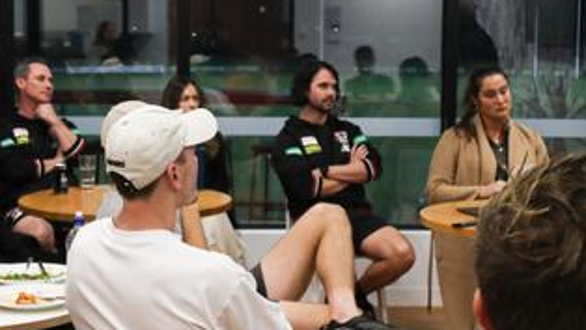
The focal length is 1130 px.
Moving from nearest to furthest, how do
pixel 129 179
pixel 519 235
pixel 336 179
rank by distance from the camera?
pixel 519 235, pixel 129 179, pixel 336 179

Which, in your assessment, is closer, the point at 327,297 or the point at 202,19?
the point at 327,297

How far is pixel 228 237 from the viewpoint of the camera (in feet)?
16.7

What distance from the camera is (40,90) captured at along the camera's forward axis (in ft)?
18.2

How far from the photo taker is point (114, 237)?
8.06 ft

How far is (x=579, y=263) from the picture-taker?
1065 mm

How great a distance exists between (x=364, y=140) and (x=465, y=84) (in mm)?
1064

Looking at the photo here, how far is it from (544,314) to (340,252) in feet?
8.83

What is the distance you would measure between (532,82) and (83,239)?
13.9 ft

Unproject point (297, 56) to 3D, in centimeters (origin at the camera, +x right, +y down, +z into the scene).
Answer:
(3, -60, 633)

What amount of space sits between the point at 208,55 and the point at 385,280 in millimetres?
1813

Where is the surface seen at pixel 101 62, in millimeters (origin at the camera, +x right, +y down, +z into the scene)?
(-1062, -570, 6313)

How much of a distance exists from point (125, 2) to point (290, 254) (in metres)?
2.92

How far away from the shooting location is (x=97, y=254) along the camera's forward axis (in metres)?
2.46

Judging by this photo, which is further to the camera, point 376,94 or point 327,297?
point 376,94

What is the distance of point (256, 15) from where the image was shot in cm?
629

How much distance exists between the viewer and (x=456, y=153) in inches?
208

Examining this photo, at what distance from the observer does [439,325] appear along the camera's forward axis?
5.70m

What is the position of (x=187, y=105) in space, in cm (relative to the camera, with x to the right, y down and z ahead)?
(-50, -29, 543)

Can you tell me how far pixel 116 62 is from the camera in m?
6.31

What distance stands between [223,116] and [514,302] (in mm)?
5201

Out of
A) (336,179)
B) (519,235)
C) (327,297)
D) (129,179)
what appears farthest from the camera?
(336,179)

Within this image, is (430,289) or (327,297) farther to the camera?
(430,289)
